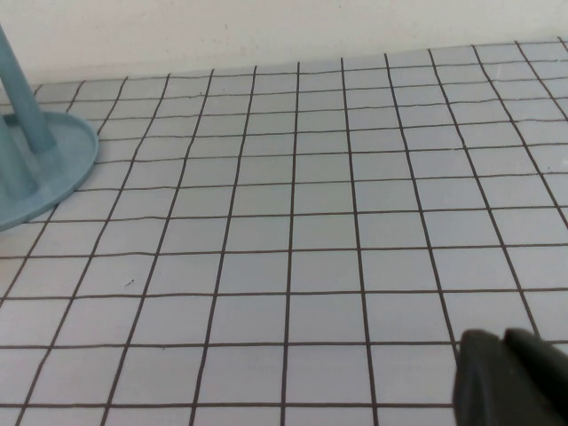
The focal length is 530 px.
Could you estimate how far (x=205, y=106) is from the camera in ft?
1.508

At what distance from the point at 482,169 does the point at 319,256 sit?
141mm

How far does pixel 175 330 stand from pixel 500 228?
8.04 inches

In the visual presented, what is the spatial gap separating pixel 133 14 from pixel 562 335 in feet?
1.349

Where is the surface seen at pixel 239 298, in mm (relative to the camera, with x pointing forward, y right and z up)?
(301, -21, -45)

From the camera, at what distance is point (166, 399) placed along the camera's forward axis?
0.257 meters

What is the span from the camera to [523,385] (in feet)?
0.294

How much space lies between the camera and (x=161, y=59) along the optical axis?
50.0 cm

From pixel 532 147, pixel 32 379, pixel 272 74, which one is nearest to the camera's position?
pixel 32 379

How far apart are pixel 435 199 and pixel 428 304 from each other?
0.296 feet

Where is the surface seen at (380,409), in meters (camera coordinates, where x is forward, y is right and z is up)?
(0.248, 0.048, -0.088)

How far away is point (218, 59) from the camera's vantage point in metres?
0.505

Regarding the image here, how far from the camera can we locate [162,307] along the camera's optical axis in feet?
0.982

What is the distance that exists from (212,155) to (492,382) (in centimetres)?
33.6

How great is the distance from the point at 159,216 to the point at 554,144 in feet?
0.941

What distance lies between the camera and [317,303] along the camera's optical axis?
295 mm

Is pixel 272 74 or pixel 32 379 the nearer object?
pixel 32 379

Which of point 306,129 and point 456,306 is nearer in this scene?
point 456,306

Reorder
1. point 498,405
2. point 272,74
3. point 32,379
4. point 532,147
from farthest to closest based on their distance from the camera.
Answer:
point 272,74 > point 532,147 > point 32,379 > point 498,405

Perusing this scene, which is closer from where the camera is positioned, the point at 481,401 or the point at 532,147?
the point at 481,401

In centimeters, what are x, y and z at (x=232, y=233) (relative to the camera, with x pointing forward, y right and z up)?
(34.0, -2.8, -0.9)

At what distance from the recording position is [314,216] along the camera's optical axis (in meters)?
0.348

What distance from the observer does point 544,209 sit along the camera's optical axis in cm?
34.3
